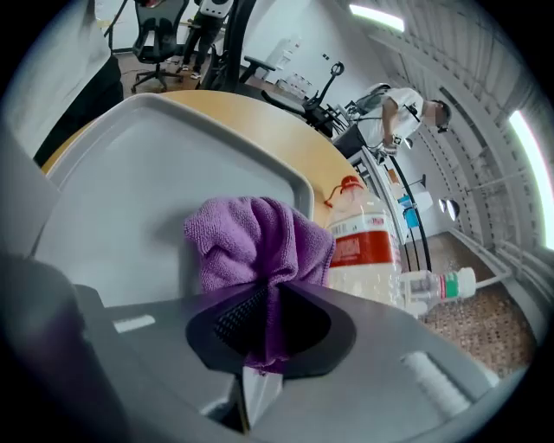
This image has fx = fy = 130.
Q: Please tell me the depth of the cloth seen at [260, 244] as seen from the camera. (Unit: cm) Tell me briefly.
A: 11 cm, roughly.
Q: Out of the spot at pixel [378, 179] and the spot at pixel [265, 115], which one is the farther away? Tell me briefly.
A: The spot at pixel [378, 179] is farther.
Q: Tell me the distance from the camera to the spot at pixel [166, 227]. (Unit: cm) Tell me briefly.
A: The camera is 8 cm from the spot at pixel [166, 227].
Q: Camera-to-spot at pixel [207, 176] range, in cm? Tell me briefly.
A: Roughly 11 cm from the viewpoint.
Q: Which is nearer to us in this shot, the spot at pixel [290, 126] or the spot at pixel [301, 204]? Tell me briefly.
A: That's the spot at pixel [301, 204].
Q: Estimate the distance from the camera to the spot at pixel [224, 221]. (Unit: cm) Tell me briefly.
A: 9 cm.
